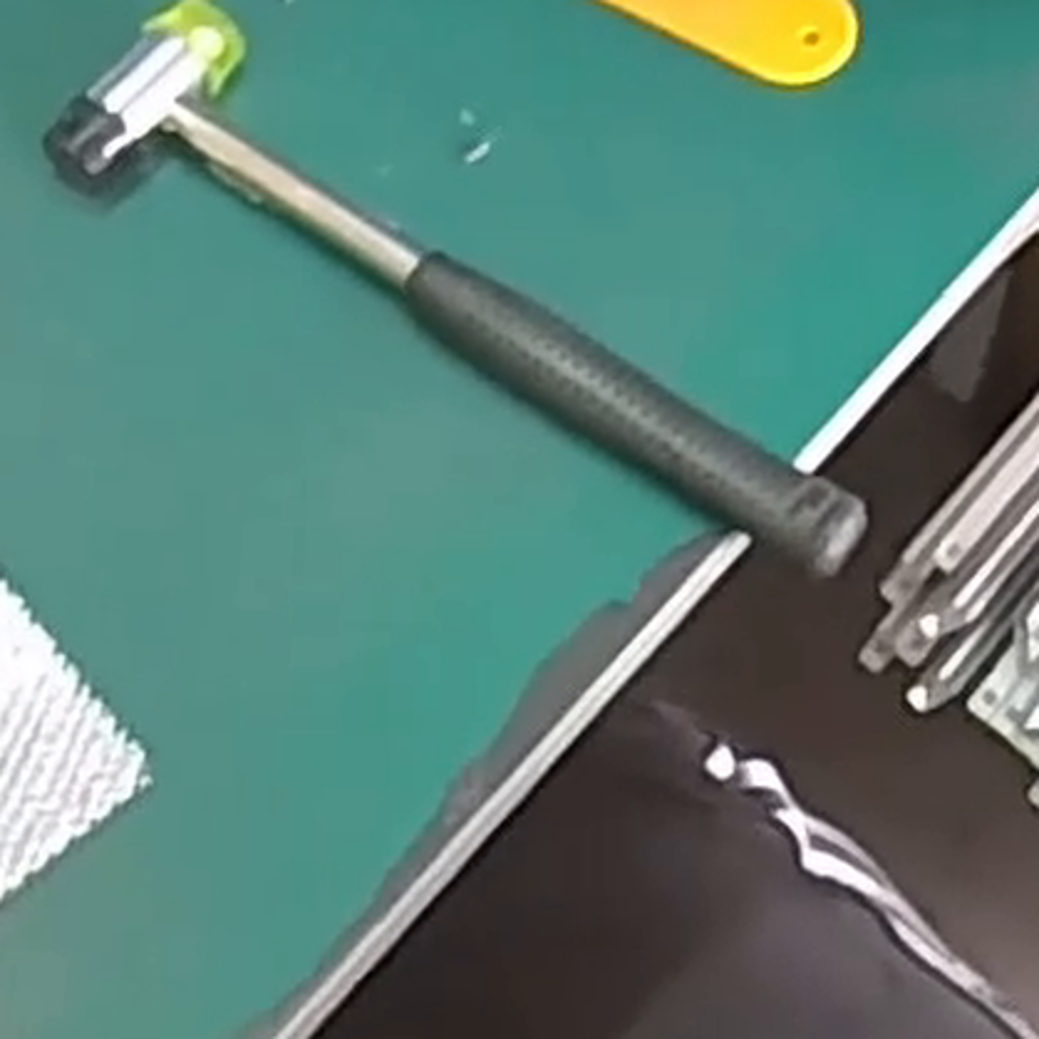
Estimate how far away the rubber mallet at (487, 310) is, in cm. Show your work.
Edges: (75, 96), (867, 514)
Real size ≈ 23.5 cm
Size in pixels = √((867 - 75)² + (514 - 96)²) = 896 px
Focal length ≈ 1910 px
Depth = focal length × real size / size in pixels = 1910 × 23.5 / 896 = 50.1 cm
